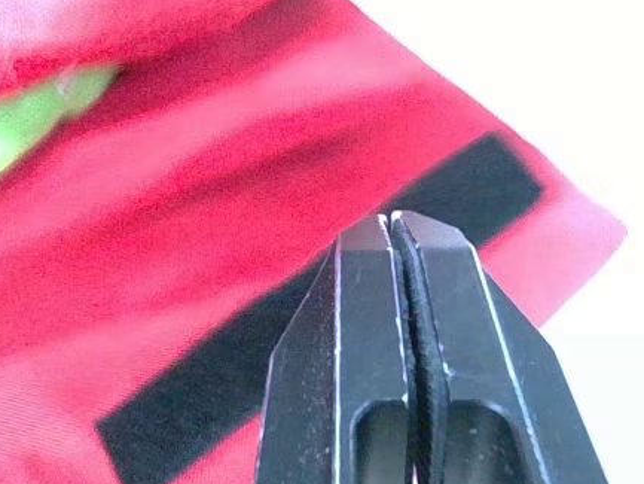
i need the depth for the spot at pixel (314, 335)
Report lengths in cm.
6.8 cm.
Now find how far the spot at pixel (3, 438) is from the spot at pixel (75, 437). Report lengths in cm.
1.5 cm.
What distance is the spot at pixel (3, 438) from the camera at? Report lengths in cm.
11.6 cm.
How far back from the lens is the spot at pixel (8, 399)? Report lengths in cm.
11.9 cm.
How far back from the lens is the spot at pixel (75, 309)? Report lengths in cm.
12.8 cm.
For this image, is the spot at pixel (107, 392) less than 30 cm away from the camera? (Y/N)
Y.
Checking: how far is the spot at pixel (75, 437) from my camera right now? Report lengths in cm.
11.4 cm.
